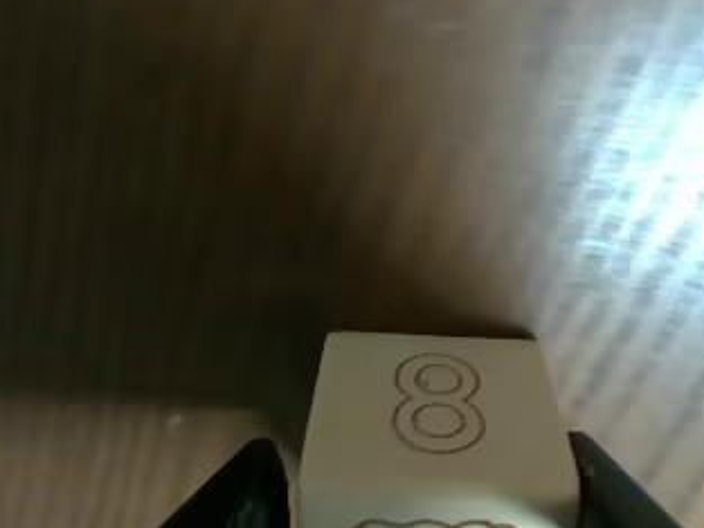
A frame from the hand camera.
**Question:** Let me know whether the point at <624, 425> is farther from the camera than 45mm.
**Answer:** Yep

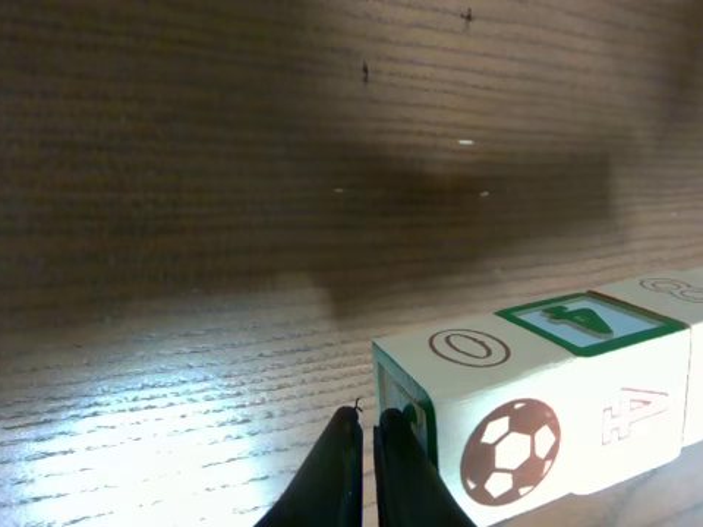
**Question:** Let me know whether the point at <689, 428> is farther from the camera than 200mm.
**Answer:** Nope

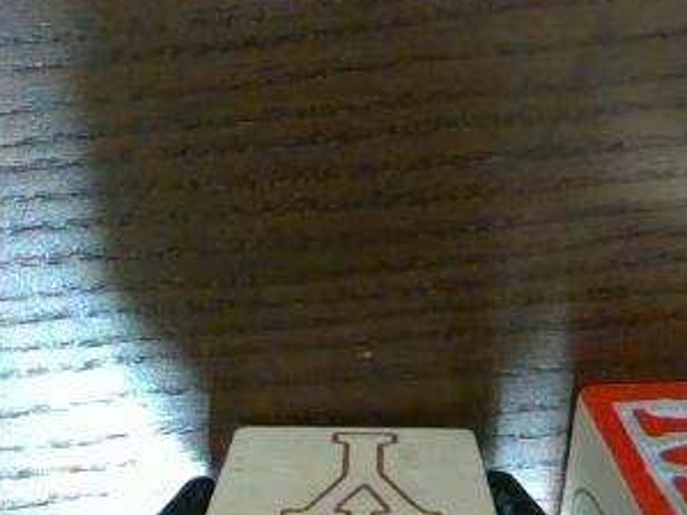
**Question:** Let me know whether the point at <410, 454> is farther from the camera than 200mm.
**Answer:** Nope

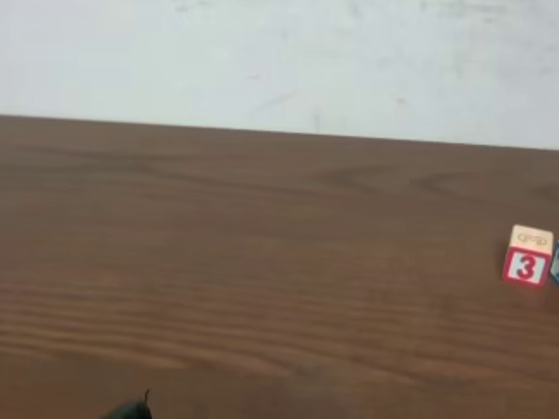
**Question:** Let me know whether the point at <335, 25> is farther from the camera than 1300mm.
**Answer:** Nope

